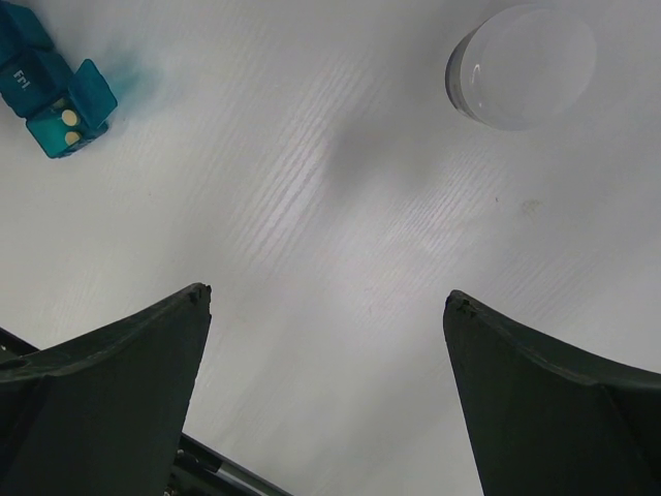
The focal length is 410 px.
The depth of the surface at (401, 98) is 24 centimeters.
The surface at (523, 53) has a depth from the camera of 15 centimeters.
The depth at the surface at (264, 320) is 31 centimeters.
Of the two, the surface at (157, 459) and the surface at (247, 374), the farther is the surface at (247, 374).
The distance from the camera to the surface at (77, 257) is 31 centimeters.
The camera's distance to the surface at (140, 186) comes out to 28 centimeters.
